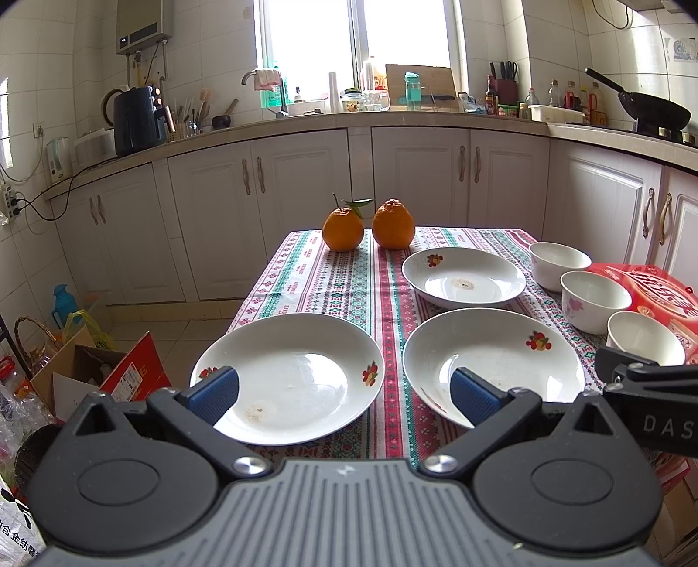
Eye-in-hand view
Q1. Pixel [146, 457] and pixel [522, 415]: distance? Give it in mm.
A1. Roughly 93 mm in a straight line.

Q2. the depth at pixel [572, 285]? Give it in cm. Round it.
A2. Somewhere near 38 cm.

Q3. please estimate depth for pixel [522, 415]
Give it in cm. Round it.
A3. 7 cm or so.

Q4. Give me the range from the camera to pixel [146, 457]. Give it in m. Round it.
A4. Roughly 0.05 m.

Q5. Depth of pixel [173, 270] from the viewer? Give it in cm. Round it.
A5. Approximately 136 cm.

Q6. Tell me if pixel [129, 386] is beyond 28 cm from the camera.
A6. Yes.

